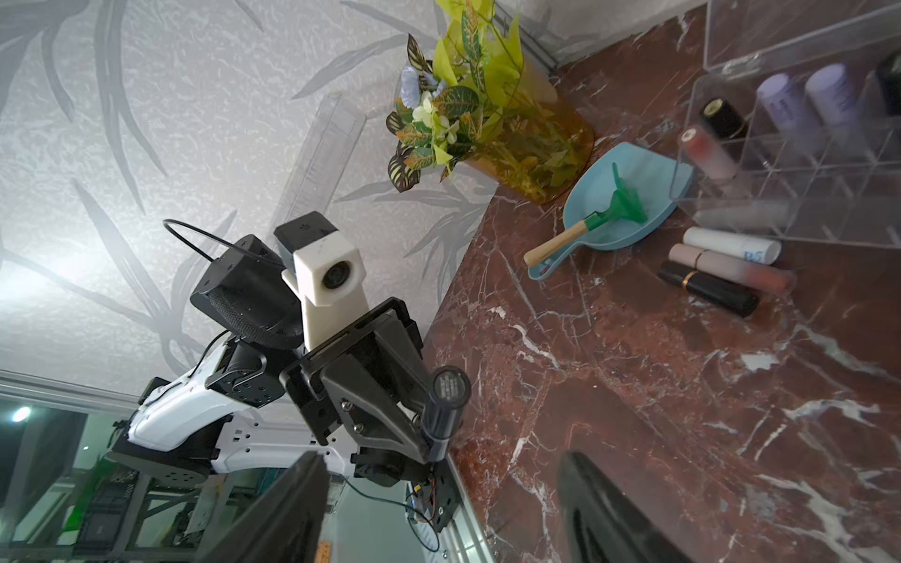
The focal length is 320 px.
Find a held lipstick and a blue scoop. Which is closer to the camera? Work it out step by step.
Held lipstick: pixel (446, 404), depth: about 14.1 cm
Blue scoop: pixel (593, 194), depth: about 45.9 cm
Compare the depths: 14.1 < 45.9
Answer: held lipstick
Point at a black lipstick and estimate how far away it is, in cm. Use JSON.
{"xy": [706, 288], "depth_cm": 28.3}
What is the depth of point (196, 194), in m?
0.62
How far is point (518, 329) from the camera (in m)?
0.50
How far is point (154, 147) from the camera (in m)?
0.58
